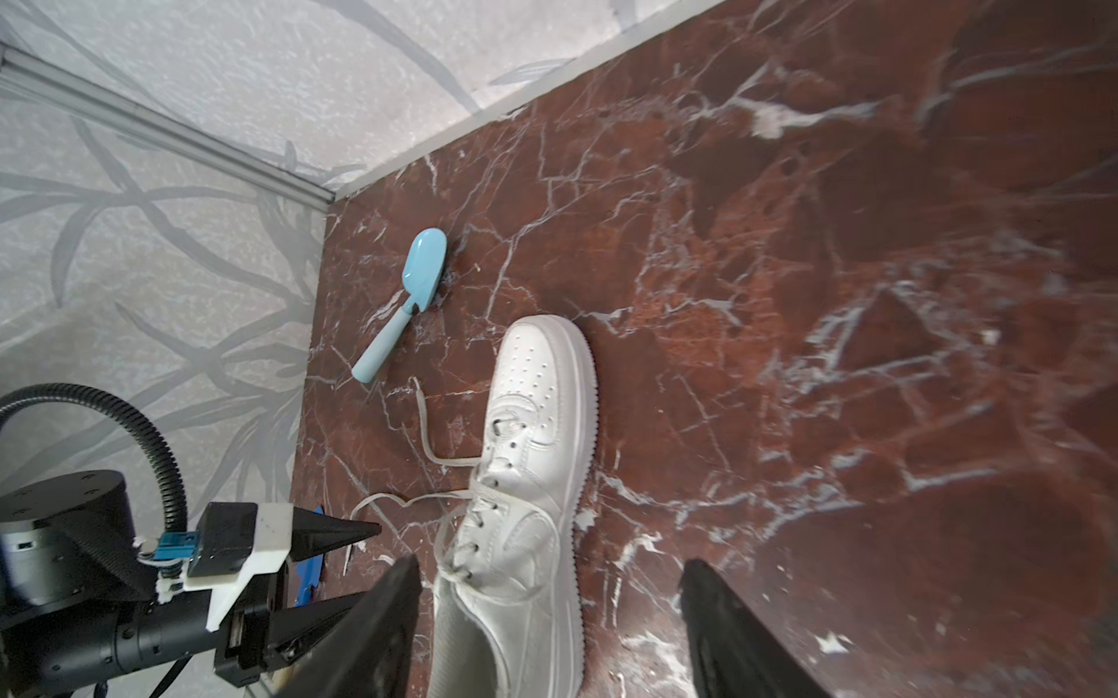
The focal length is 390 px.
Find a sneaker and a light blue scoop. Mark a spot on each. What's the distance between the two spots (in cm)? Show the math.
Sneaker: pixel (533, 484), depth ≈ 26.4 cm
Light blue scoop: pixel (418, 284), depth ≈ 47.0 cm
Offset across the image ≈ 21.4 cm
Depth offset = 47.0 - 26.4 = 20.6 cm
Total distance = sqrt(offset across the image^2 + depth offset^2) = sqrt(21.4^2 + 20.6^2) = 29.7 cm
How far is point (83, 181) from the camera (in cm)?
50.6
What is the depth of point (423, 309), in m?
0.46
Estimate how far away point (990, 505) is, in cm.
18.2
